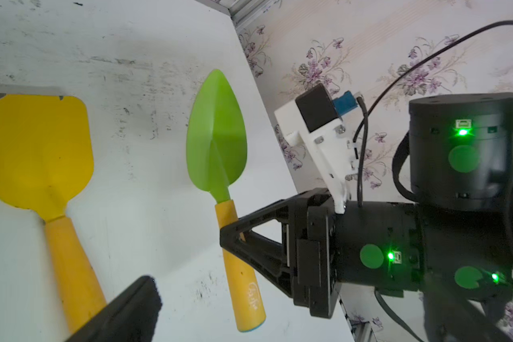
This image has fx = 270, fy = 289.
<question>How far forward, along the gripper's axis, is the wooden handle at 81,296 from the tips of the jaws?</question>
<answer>approx. 6.8 cm</answer>
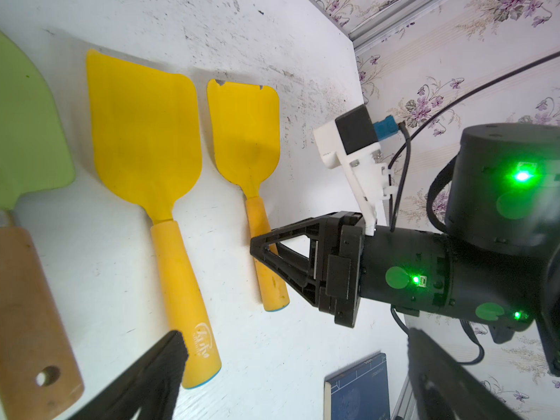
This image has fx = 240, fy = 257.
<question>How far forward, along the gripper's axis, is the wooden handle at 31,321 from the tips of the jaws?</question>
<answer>approx. 0.9 cm</answer>
